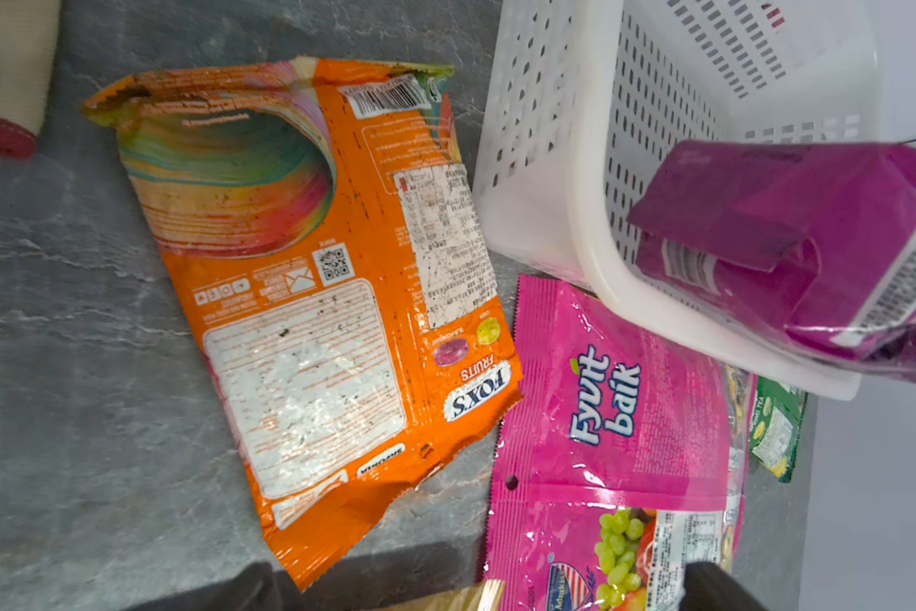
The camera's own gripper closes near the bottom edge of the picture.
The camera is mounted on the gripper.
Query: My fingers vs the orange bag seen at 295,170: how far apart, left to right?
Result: Left 59mm.
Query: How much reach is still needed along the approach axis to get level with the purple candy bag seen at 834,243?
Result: Approx. 99mm.
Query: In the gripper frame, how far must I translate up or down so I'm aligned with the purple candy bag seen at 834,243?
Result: Up 39mm.
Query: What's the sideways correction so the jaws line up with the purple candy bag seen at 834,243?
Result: Right 133mm.
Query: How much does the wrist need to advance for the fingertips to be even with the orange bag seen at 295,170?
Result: Approx. 95mm.
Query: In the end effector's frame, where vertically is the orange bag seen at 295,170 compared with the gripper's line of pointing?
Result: Up 64mm.
